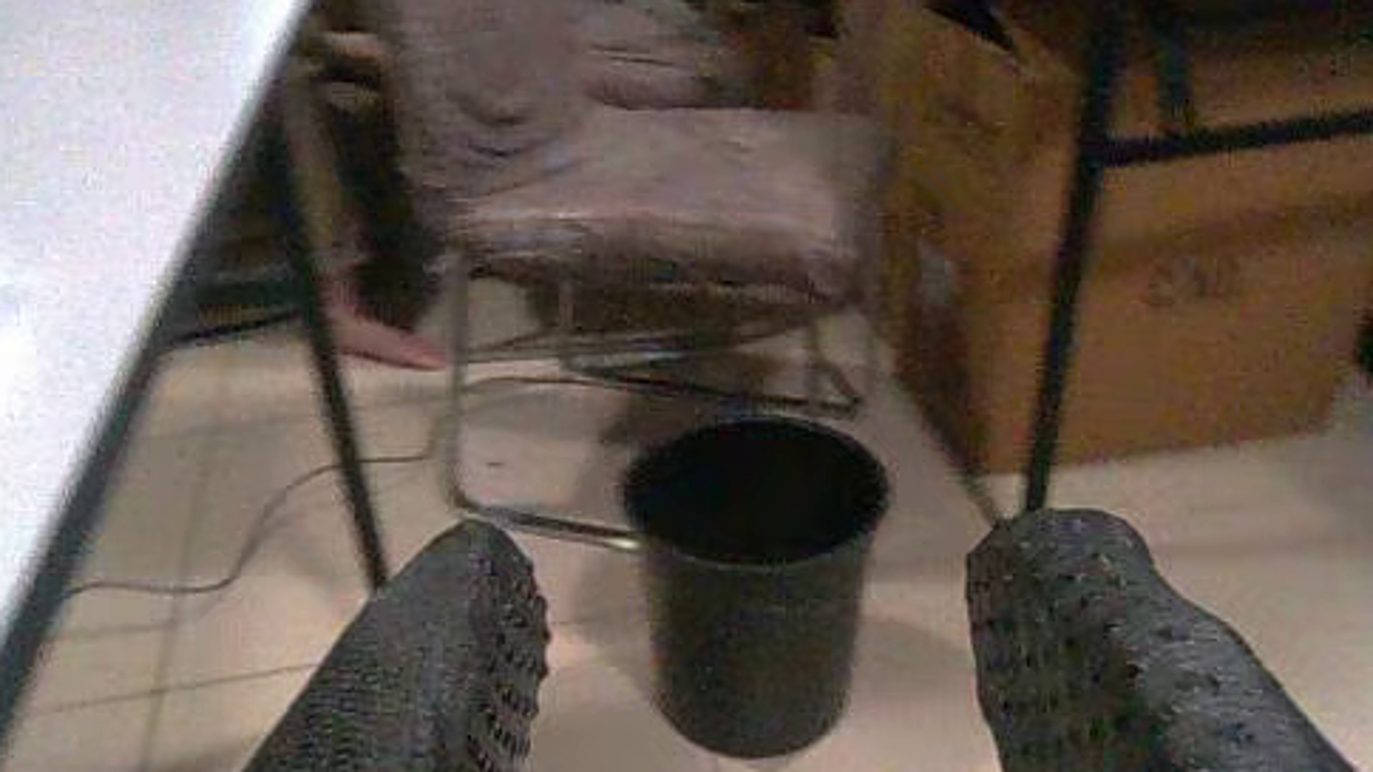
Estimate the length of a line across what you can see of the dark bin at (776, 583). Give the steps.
Real size: about 19.1 cm
Edges: (651, 605), (863, 568)
Size in the image = sqrt((863 - 651)^2 + (605 - 568)^2) = 215 px
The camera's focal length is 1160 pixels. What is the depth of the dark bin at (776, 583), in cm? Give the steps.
Distance = focal length * real size / size in the image = 1160 * 19.1 / 215 = 103.1 cm
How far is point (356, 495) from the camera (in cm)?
103.7
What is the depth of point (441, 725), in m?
0.068
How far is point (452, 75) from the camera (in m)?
1.178
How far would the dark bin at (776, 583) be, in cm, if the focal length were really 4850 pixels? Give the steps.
Distance = focal length * real size / size in the image = 4850 * 19.1 / 215 = 430.9 cm
